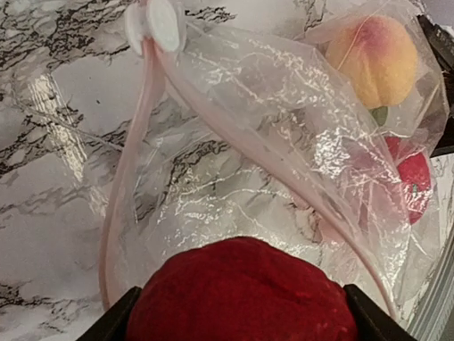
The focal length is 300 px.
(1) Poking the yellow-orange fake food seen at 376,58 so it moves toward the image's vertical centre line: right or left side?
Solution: Right
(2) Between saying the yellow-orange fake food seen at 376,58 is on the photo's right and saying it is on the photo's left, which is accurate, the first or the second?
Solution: The first
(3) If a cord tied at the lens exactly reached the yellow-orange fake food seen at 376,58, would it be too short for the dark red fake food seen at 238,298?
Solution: No
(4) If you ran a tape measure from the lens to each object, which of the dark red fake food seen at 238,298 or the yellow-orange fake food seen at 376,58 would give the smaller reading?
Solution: The dark red fake food
